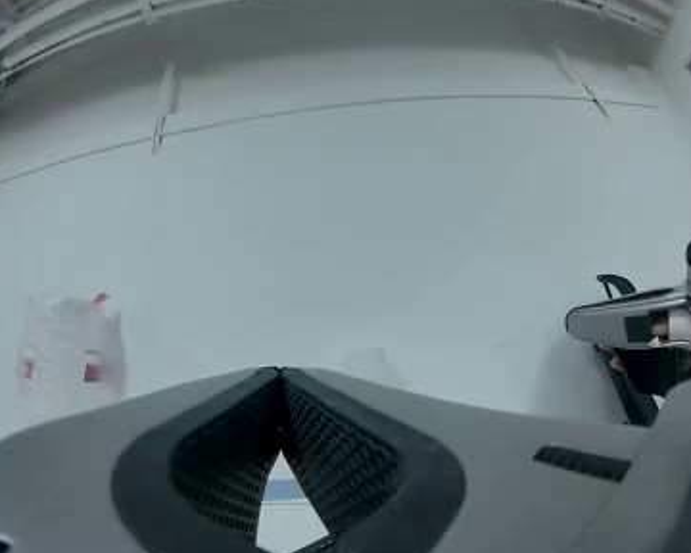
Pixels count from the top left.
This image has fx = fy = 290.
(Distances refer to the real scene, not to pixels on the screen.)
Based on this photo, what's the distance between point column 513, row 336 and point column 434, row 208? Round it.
Roughly 53 centimetres.

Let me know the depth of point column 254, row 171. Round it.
Roughly 107 centimetres.

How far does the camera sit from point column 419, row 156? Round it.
Roughly 114 centimetres.

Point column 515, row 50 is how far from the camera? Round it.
Roughly 145 centimetres.

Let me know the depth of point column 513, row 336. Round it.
Roughly 97 centimetres.

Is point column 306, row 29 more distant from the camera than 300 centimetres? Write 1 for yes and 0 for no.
0

